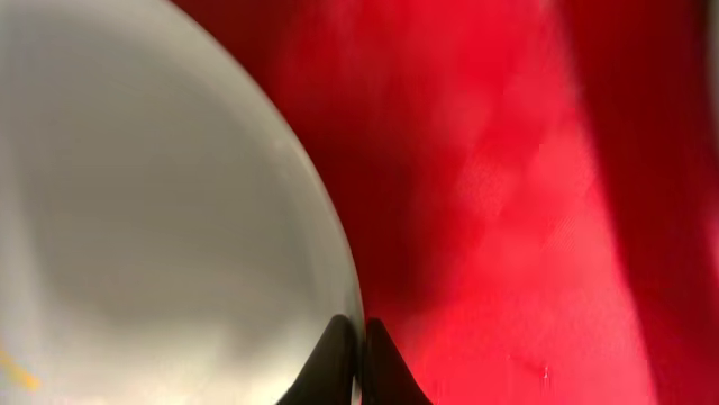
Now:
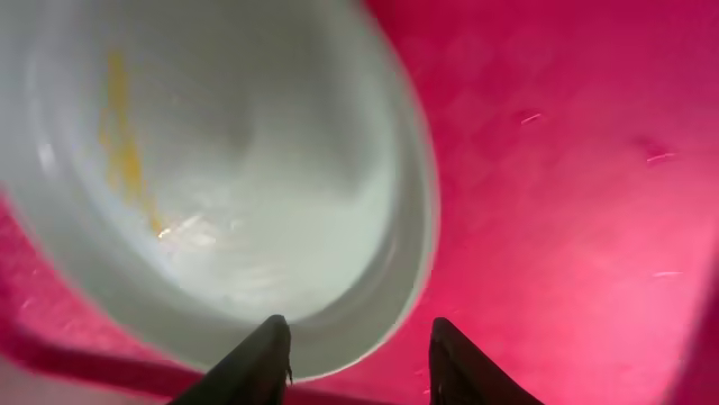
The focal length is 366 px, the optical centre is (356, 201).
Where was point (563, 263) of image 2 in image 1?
out of view
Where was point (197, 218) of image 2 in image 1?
out of view
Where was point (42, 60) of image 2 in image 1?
out of view
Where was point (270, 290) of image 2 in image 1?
out of view
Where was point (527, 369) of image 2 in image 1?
out of view
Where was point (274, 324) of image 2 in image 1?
on the gripper
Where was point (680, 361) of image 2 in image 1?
out of view
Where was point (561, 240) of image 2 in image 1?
out of view
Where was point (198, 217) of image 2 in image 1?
out of view
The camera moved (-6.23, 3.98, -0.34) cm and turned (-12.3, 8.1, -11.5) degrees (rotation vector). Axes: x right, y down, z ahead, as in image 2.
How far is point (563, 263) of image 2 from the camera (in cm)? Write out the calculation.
Same point in image 1: out of view, so can't triangulate
Depth ≈ 12.9 cm
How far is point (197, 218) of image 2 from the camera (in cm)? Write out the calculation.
Same point in image 1: out of view, so can't triangulate
Depth ≈ 15.7 cm
